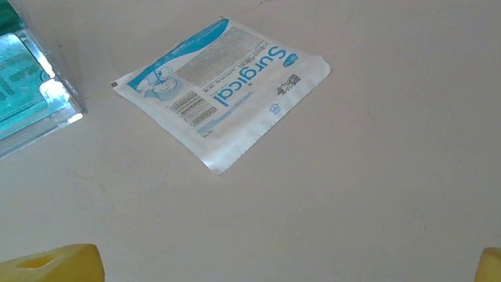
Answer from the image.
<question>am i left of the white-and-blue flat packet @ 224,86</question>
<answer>nope</answer>
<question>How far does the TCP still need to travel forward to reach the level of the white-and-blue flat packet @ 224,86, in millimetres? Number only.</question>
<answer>159</answer>
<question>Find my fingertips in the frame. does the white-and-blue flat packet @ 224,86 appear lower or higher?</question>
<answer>higher</answer>
